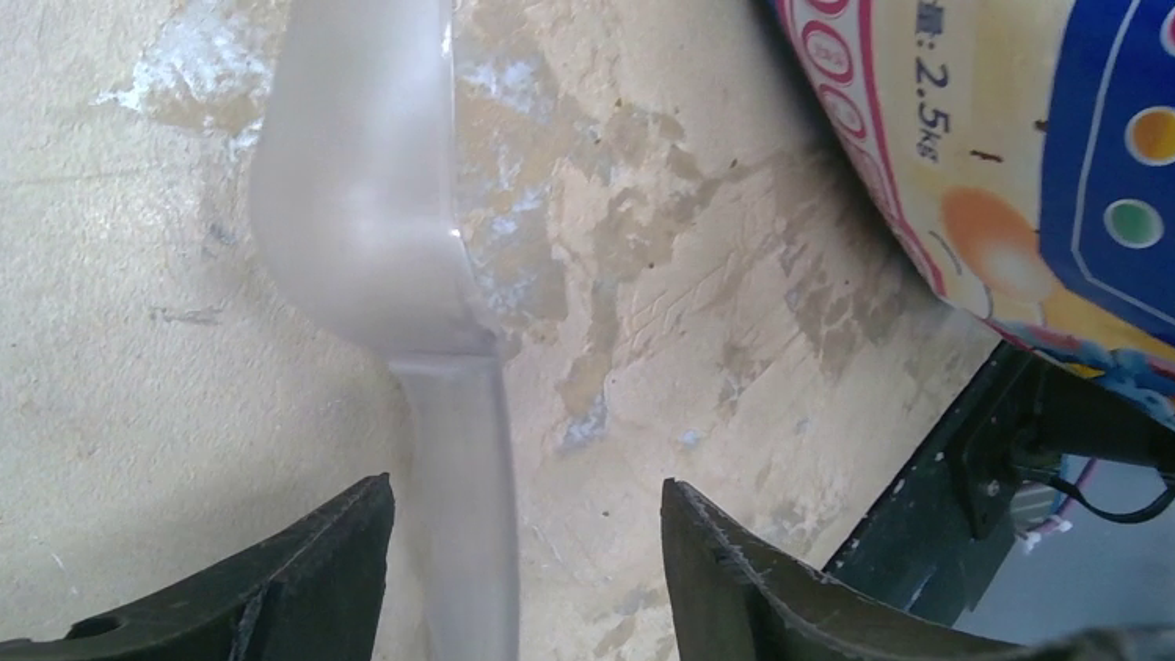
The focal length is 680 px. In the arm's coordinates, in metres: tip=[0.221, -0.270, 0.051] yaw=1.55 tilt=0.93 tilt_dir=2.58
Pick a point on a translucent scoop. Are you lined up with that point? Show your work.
Translucent scoop: pixel (355, 153)
Spot straight below the gripper: (440, 461)
Offset right in the picture: about -0.024 m
Offset up in the picture: about 0.078 m
Picture right, in the arm's axes = (cos(yaw), sin(yaw)) = (cos(1.55), sin(1.55)) = (0.021, 1.000)
Picture up, in the arm's axes = (-sin(yaw), cos(yaw)) = (-1.000, 0.021)
Move = offset right * picture right + offset up * picture up = -0.024 * (0.021, 1.000) + 0.078 * (-1.000, 0.021) = (-0.079, -0.022) m
Goal = tip + move = (0.221, -0.270) + (-0.079, -0.022) = (0.142, -0.292) m
Distance to move = sqrt((-0.079)^2 + (-0.022)^2) = 0.082 m
Lined up (within 0.02 m)? 0.082 >= 0.02, so no
